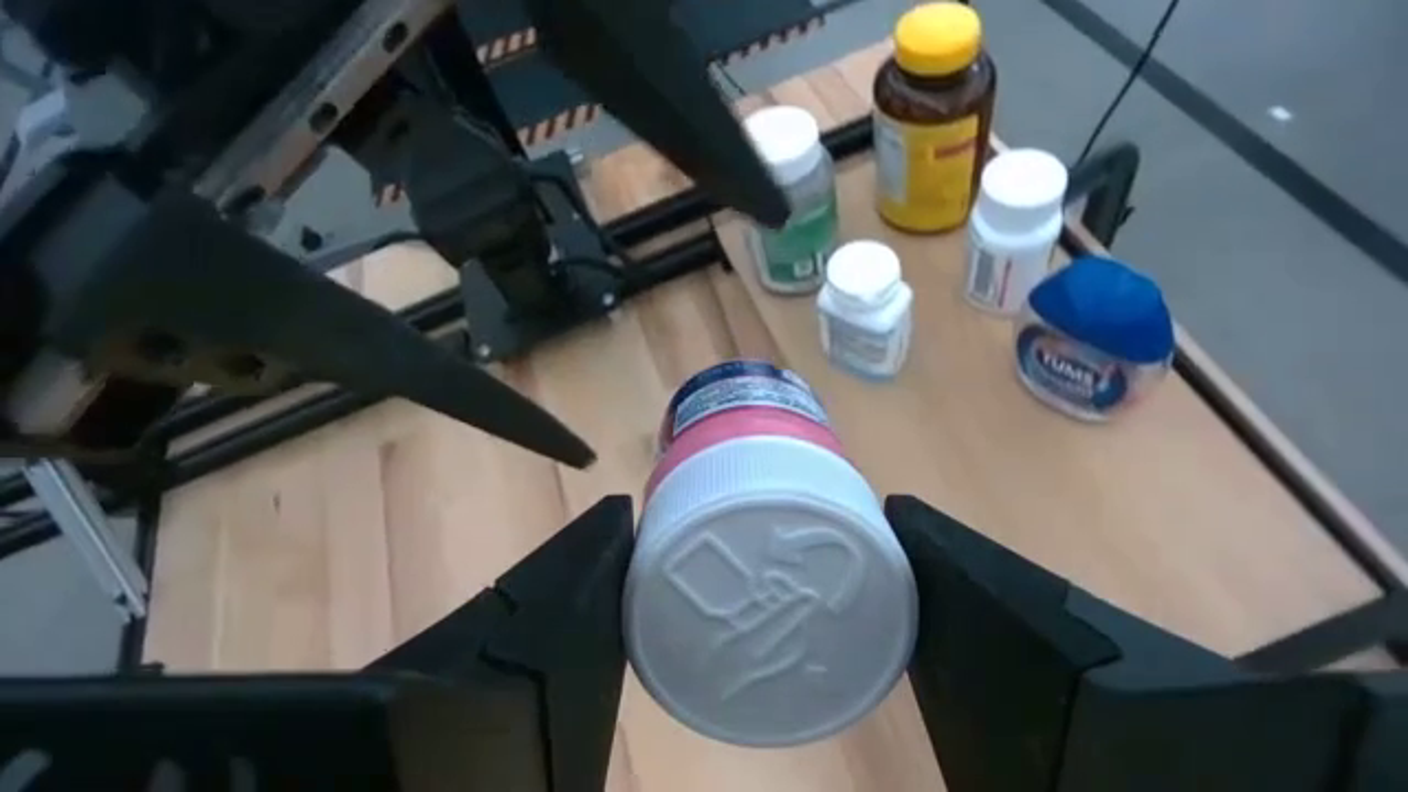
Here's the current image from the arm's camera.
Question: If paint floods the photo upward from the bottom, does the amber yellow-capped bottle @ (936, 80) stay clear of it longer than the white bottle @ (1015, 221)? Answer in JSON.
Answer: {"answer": "yes"}

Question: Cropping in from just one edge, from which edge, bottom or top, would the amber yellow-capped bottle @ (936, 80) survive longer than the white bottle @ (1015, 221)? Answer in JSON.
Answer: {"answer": "bottom"}

